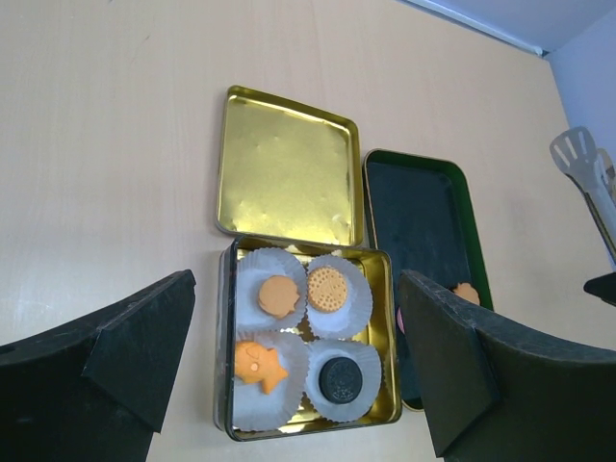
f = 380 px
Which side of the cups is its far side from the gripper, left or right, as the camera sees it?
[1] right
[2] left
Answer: [2] left
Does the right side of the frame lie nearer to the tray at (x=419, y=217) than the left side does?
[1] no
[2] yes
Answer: [2] yes
